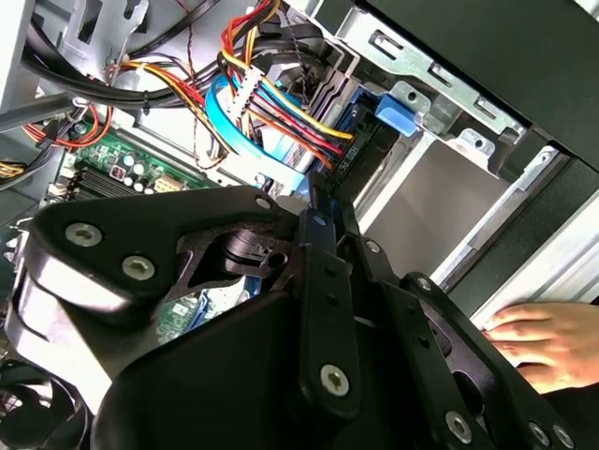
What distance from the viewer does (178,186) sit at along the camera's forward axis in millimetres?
307

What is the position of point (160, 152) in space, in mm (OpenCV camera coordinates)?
(-114, -59, 306)

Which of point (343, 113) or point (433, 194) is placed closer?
point (343, 113)

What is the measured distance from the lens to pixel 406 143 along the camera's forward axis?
16.3 cm

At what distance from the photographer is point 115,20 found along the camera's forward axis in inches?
8.65

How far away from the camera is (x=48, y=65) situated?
19.0 cm

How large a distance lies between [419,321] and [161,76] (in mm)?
211

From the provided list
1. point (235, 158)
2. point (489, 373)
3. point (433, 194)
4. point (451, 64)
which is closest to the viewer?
point (489, 373)

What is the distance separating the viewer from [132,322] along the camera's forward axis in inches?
2.71

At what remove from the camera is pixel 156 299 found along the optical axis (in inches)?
2.67

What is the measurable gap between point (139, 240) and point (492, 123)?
0.134 meters

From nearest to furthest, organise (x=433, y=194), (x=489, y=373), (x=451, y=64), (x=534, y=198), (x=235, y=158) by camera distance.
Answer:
(x=489, y=373) < (x=451, y=64) < (x=534, y=198) < (x=433, y=194) < (x=235, y=158)

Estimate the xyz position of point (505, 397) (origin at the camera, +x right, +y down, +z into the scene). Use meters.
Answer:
(0.048, 0.040, 0.084)

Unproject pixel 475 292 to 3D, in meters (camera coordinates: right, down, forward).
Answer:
(0.082, 0.032, 0.170)

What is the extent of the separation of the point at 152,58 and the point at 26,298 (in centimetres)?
25.3

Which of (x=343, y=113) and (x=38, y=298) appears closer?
(x=38, y=298)

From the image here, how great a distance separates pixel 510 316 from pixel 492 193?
27.0cm

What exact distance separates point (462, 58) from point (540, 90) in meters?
0.032

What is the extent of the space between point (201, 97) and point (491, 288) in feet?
0.621

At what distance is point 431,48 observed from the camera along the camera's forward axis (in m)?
0.127

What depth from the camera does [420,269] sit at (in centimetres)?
22.0

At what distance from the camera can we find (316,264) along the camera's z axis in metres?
0.094

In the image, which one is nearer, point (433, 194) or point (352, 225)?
point (352, 225)
